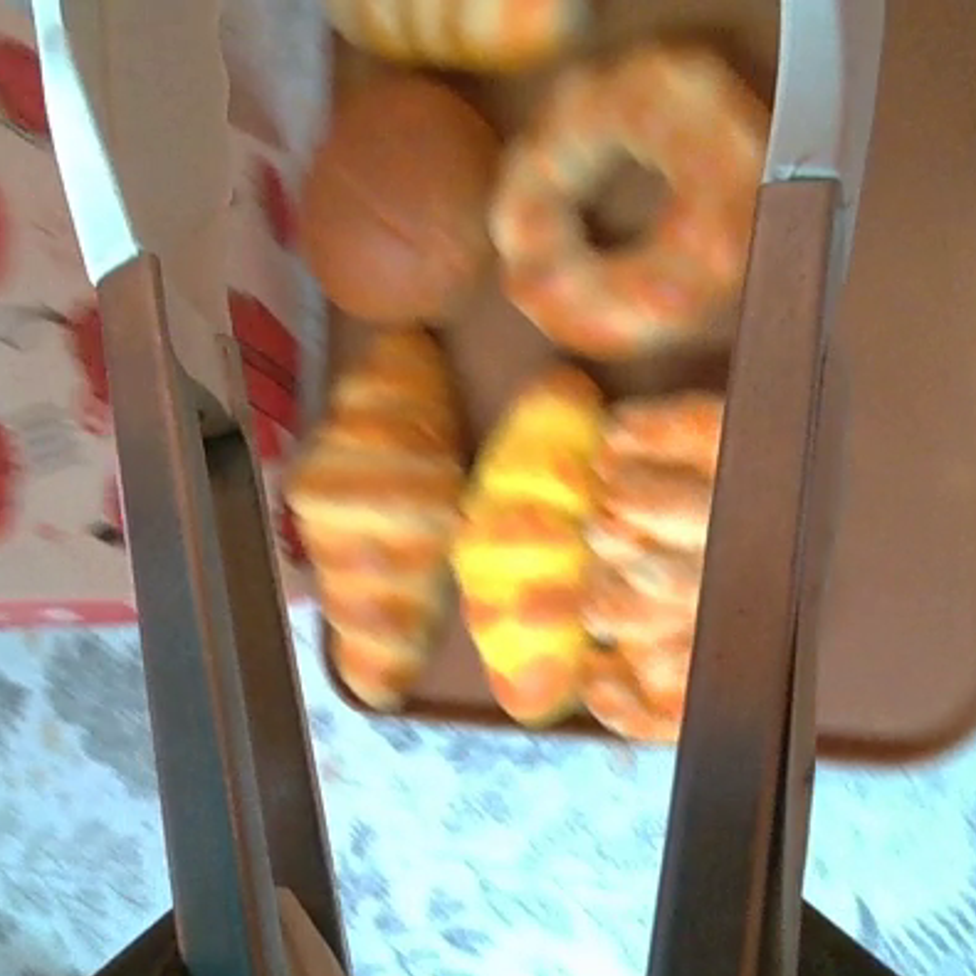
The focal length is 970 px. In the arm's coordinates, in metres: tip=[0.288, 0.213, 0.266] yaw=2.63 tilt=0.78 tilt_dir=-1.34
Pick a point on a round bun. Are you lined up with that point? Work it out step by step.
Round bun: pixel (396, 191)
Going straight down, the gripper lands at: (483, 924)
Offset right in the picture ≈ -0.159 m
Offset up in the picture ≈ 0.204 m
Picture right, in the arm's axes = (cos(yaw), sin(yaw)) = (cos(2.63), sin(2.63)) = (-0.872, 0.490)
Picture up, in the arm's axes = (-sin(yaw), cos(yaw)) = (-0.490, -0.872)
Move = offset right * picture right + offset up * picture up = -0.159 * (-0.872, 0.490) + 0.204 * (-0.490, -0.872) = (0.039, -0.256) m
New position = tip + move = (0.288, 0.213) + (0.039, -0.256) = (0.327, -0.043) m
Length of the move = sqrt(0.039^2 + (-0.256)^2) = 0.259 m
Lined up (within 0.02 m)? 0.259 >= 0.02, so no
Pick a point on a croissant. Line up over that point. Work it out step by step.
Croissant: pixel (374, 488)
Going straight down, the gripper lands at: (483, 924)
Offset right in the picture ≈ -0.177 m
Offset up in the picture ≈ 0.095 m
Picture right, in the arm's axes = (cos(yaw), sin(yaw)) = (cos(2.63), sin(2.63)) = (-0.872, 0.490)
Picture up, in the arm's axes = (-sin(yaw), cos(yaw)) = (-0.490, -0.872)
Move = offset right * picture right + offset up * picture up = -0.177 * (-0.872, 0.490) + 0.095 * (-0.490, -0.872) = (0.108, -0.170) m
New position = tip + move = (0.288, 0.213) + (0.108, -0.170) = (0.396, 0.043) m
Length of the move = sqrt(0.108^2 + (-0.170)^2) = 0.201 m
Lined up to begin with (within 0.02 m)? 0.201 >= 0.02, so no
